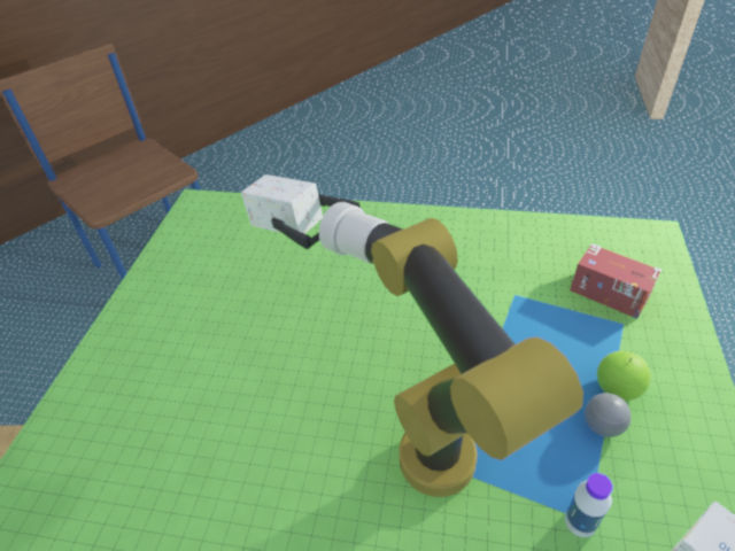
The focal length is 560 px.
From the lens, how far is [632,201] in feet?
8.589

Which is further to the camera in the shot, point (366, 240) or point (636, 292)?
point (636, 292)

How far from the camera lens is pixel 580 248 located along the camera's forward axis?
120.2 centimetres

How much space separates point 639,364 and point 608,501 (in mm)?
258

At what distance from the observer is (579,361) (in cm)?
99.2

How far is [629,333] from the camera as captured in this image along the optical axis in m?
1.032

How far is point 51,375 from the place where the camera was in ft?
6.744

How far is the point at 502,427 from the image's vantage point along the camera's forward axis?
51.7 centimetres

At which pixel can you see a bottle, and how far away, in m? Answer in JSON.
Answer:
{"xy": [589, 505], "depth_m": 0.724}

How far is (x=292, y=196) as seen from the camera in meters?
0.973

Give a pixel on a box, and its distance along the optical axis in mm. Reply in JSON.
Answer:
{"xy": [283, 203], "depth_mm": 971}

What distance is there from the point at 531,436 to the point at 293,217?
58.3 cm

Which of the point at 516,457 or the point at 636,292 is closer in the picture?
the point at 516,457

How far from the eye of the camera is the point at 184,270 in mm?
1214

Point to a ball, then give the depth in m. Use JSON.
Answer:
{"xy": [608, 414], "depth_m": 0.846}

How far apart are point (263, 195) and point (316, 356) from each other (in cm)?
30.4

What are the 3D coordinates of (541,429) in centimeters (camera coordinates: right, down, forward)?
(16.7, 14.9, 54.2)

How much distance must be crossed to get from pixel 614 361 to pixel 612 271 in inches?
8.26

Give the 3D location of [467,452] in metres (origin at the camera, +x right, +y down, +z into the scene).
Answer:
(0.150, 0.265, 0.841)

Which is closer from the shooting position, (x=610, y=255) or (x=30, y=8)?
(x=610, y=255)
